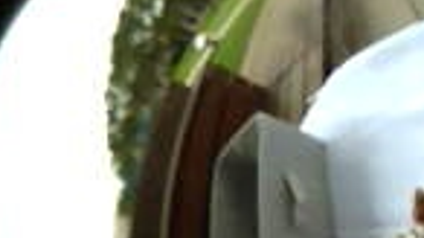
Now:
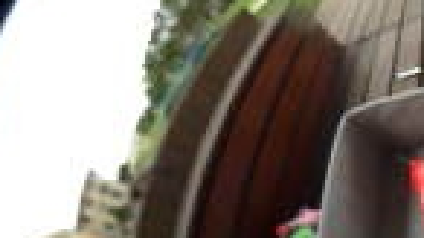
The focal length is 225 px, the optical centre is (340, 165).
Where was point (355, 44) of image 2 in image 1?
[277, 81]
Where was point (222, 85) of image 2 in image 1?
[168, 150]
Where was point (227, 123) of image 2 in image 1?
[176, 182]
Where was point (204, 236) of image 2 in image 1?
out of view
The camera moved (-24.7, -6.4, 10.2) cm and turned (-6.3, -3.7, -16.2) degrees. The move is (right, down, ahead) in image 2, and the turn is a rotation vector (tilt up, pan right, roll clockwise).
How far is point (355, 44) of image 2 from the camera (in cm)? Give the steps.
Same point in image 1: (277, 81)
Lens distortion: too large to triangulate
Estimated depth ≈ 130.4 cm
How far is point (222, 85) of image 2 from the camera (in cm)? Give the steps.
Same point in image 1: (168, 150)
Lens distortion: too large to triangulate
Estimated depth ≈ 108.8 cm
